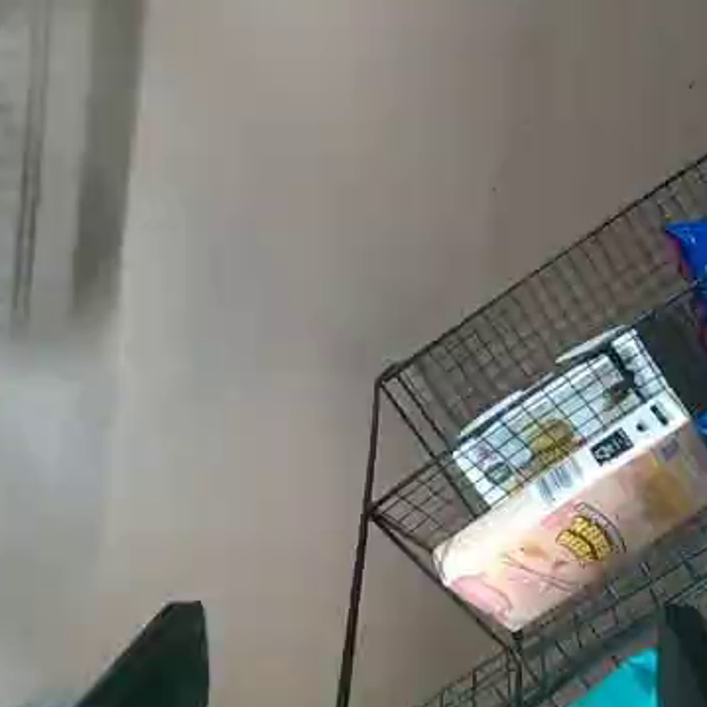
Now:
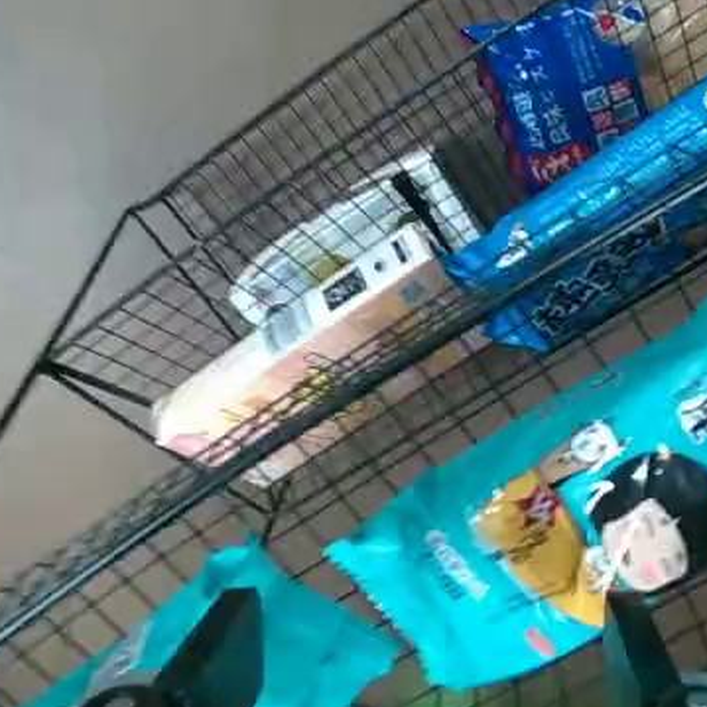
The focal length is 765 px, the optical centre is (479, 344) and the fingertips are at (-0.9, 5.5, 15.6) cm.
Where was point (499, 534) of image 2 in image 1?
out of view
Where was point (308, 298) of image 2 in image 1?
[577, 455]
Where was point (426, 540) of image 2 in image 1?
out of view
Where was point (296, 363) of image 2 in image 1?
[567, 513]
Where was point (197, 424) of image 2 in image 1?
[478, 567]
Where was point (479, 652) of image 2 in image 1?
out of view
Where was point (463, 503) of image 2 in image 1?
out of view
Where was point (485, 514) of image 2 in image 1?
out of view
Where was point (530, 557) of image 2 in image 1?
out of view
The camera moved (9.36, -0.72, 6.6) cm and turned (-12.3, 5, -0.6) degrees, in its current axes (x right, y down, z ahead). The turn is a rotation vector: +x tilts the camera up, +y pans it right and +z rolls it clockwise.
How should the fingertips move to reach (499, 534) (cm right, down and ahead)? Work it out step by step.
Same point in image 1: out of view, so can't triangulate
Estimated depth ≈ 16.1 cm
Right of the camera = (x - centre x) · depth / focal length = (499 - 479) · 16.1 / 765 = 0.4 cm
Down from the camera = (y - centre y) · depth / focal length = (534 - 344) · 16.1 / 765 = 4.0 cm
Offset = (right, down, depth) - fingertips = (0.4, 4.0, 16.1) - (-0.9, 5.5, 15.6) = (1.3, -1.5, 0.5) cm
Would closing now pinch that exact spot? maybe
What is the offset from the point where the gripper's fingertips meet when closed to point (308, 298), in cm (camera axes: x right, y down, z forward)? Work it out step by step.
Same point in image 1: (577, 455)
Lens distortion: small
Without the rotation = (577, 455) rotated by (12.3, -5, 0.6) degrees = (509, 290)
Shift in x = 509 - 308 = 201 px
Pixels from centre = 509 - 479 = 30 px
Depth = (focal length · move right - pixels from centre · move ahead) / shift = (765 · 9.36 - 30 · 6.6) / 201 = (7160.4 - 198) / 201 = 6962.4 / 201 = 34.6 cm
Right of the camera = (x - centre x) · depth / focal length = (308 - 479) · 34.6 / 765 = -7.7 cm
Down from the camera = (y - centre y) · depth / focal length = (298 - 344) · 34.6 / 765 = -2.1 cm
Offset = (right, down, depth) - fingertips = (-7.7, -2.1, 34.6) - (-0.9, 5.5, 15.6) = (-6.8, -7.6, 19.0) cm
Would closing now pinch that exact spot? no
